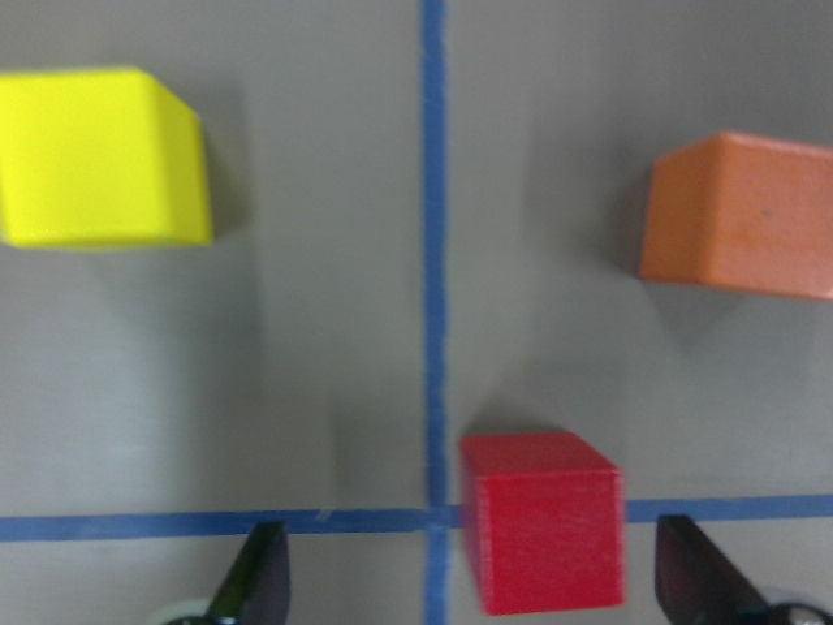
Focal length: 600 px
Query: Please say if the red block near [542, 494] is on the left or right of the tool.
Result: right
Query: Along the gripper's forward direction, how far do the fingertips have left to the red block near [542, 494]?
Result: 3.8 centimeters
